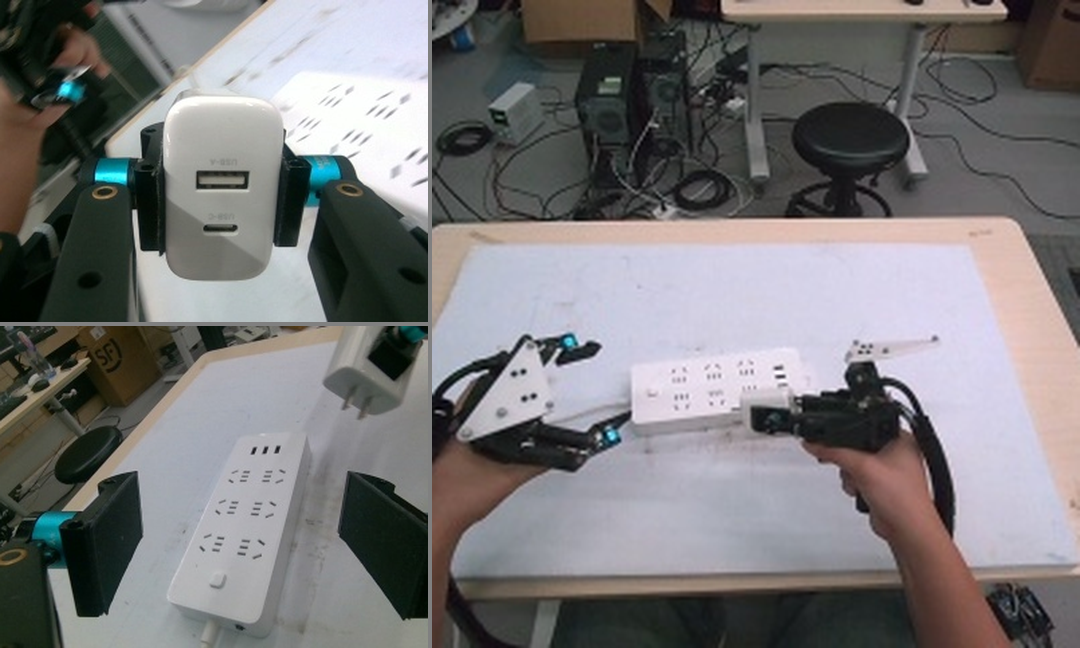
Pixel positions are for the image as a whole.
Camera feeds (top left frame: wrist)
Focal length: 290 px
Give me the range from the camera to the strip located at column 387, row 113.
[A] 20.4 centimetres [B] 35.7 centimetres
Answer: A
So how far away from us is the white USB charger located at column 221, row 188 in this picture?
[A] 8.9 centimetres [B] 2.2 centimetres [C] 4.4 centimetres
Answer: A
how far away is pixel column 114, row 43 from the camera in this shot
[A] 325.6 centimetres [B] 523.1 centimetres [C] 840.3 centimetres [D] 202.7 centimetres
Answer: D
How far off is pixel column 146, row 295 from whoever took this picture?
[A] 24.9 centimetres [B] 13.1 centimetres
Answer: A
Would pixel column 52, row 78 be more than 9 centimetres from the camera in this shot?
[A] Yes [B] No
Answer: A
Compared with pixel column 145, row 79, is pixel column 320, row 234 farther from the camera?
[A] No [B] Yes
Answer: A
Which object lies further away from the lens, pixel column 350, row 145 or pixel column 189, row 188?
[A] pixel column 350, row 145 [B] pixel column 189, row 188
Answer: A
How far is the strip located at column 387, row 113 located from pixel column 114, row 43?
[A] 216.2 centimetres [B] 122.2 centimetres
Answer: A
